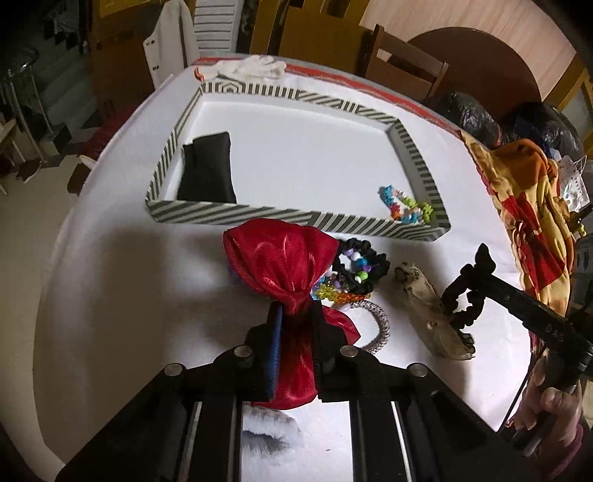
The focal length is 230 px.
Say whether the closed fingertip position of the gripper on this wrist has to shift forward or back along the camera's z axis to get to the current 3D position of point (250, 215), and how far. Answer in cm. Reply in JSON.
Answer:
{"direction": "forward", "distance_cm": 6.1}

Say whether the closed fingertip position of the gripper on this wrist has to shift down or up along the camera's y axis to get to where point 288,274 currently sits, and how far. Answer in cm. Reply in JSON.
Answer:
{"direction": "up", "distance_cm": 2.1}

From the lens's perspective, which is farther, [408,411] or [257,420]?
[257,420]

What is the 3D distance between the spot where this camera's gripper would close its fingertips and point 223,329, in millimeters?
77

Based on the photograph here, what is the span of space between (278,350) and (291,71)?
20.91 inches

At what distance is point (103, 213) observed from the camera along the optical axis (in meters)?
0.177

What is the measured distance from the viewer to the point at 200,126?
9.98 inches

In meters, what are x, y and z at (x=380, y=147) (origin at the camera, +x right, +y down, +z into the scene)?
(0.133, -0.164, 0.323)

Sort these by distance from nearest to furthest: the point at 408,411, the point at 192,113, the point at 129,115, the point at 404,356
1. the point at 408,411
2. the point at 404,356
3. the point at 192,113
4. the point at 129,115

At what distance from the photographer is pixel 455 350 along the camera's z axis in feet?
0.531

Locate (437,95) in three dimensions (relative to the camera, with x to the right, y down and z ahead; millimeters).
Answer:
(647, -708, 722)

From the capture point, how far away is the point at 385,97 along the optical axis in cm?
45.1

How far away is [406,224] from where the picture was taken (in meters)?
0.216

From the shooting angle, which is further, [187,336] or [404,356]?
[404,356]

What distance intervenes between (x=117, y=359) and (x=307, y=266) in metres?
0.180

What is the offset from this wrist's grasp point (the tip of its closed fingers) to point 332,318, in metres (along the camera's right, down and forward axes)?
(0.022, 0.008, 0.004)

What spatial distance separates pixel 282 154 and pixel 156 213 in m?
0.162

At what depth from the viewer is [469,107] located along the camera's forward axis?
23.44 inches

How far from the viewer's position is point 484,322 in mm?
240

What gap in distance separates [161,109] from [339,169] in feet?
0.947

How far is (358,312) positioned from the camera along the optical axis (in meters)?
0.202

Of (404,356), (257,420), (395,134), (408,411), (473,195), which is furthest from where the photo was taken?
(473,195)

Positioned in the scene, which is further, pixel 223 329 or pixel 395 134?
pixel 395 134

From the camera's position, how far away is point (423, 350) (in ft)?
0.657

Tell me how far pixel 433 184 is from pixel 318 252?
0.240 m

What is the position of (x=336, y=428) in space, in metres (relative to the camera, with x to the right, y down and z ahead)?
(0.035, 0.157, 0.152)

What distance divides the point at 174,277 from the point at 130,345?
75 millimetres
